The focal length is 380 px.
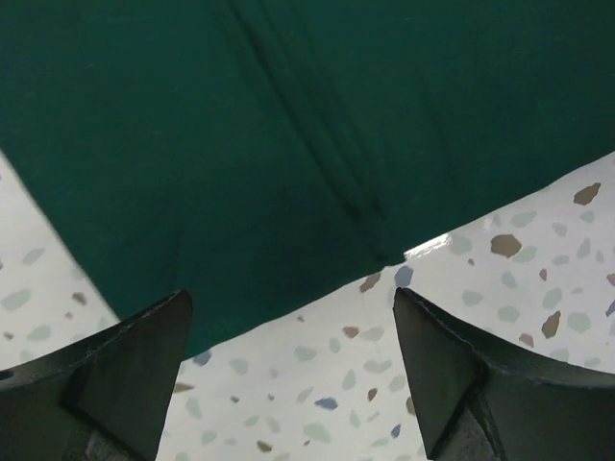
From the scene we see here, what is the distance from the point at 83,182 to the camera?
0.720ft

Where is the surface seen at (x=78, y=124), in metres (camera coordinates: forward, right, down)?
(0.205, -0.130, -0.060)

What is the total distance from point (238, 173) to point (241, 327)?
3.93 inches

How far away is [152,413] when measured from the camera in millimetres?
111

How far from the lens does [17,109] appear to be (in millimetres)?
197

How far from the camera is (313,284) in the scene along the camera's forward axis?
0.244 metres

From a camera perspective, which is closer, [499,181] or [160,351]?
[160,351]

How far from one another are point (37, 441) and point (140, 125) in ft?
0.592

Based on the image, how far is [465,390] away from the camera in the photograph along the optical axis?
3.28 inches

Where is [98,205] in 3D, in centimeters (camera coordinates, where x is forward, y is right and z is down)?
(22.5, -13.1, -1.7)

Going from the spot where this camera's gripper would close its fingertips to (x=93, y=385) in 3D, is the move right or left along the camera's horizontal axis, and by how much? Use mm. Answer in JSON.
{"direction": "left", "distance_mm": 40}

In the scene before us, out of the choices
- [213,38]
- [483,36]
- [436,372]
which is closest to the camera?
[436,372]

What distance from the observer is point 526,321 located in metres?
0.261

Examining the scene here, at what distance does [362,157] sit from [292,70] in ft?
0.212

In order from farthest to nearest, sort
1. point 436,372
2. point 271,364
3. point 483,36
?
point 271,364, point 483,36, point 436,372

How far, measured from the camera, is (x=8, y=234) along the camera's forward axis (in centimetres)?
22.9

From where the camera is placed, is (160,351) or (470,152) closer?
(160,351)

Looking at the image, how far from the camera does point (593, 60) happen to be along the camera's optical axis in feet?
0.744

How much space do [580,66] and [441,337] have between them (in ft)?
0.740

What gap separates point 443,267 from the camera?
0.818 feet

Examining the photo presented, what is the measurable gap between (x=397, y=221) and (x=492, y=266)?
7.5cm

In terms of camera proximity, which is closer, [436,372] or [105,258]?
[436,372]

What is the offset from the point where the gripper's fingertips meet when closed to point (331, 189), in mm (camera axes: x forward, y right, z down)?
(85, 19, -52)

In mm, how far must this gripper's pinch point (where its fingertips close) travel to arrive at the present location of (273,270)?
93

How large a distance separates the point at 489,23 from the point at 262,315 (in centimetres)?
22.7

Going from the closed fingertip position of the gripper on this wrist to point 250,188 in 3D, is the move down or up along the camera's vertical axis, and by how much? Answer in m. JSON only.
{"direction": "up", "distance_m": 0.052}

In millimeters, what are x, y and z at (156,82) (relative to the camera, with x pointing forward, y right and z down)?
(198, -84, -81)
